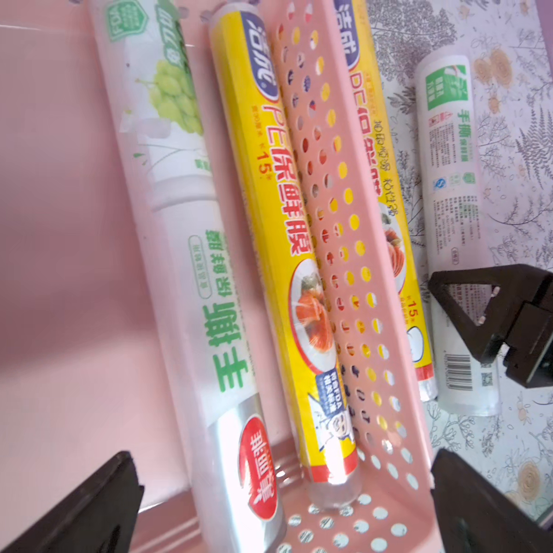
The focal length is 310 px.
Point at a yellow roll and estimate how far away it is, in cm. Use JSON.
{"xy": [279, 229], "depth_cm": 19.4}
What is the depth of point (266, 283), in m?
0.203
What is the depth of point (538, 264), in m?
0.363
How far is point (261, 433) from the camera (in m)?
0.178
